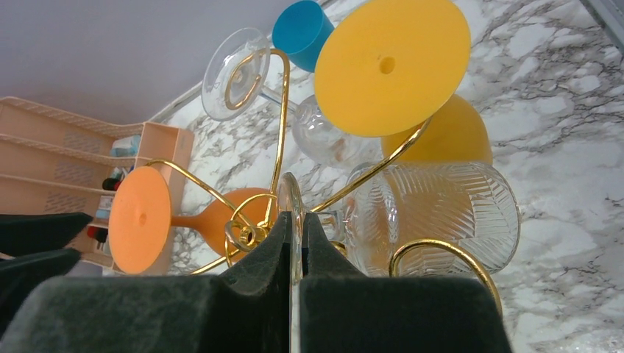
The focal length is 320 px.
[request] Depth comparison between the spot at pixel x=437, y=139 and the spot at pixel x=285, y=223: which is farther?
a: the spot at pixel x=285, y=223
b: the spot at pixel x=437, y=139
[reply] b
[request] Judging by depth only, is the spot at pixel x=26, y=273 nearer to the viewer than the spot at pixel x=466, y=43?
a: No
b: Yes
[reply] a
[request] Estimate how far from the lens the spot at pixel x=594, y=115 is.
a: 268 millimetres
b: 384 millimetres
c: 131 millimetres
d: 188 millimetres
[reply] b
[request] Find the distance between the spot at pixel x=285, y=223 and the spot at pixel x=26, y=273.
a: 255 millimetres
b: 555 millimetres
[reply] a
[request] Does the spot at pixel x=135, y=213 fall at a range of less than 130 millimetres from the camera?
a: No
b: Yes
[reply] a
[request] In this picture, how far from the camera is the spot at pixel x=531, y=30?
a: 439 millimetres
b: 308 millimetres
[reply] a
